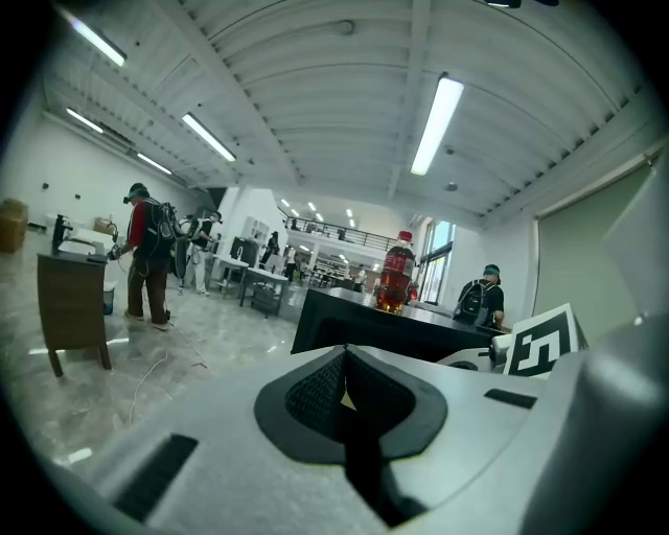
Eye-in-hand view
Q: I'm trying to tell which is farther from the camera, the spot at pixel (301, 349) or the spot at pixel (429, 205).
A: spot at pixel (429, 205)
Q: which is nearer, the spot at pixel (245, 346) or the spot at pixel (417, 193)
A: spot at pixel (245, 346)
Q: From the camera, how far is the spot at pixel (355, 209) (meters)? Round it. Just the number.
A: 4.2
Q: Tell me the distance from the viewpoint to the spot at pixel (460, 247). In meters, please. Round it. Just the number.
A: 3.2
